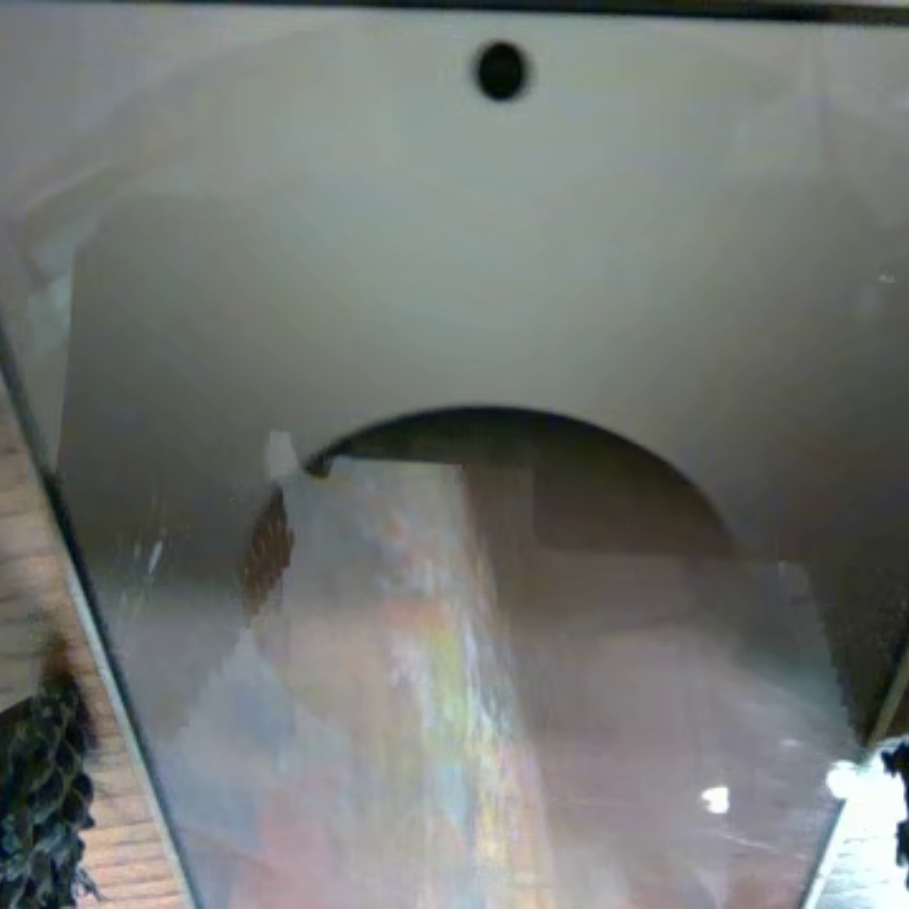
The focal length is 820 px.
The gripper-frame vertical offset from the gripper line to the phone at x=508, y=304 comes out to 5 centimeters up.
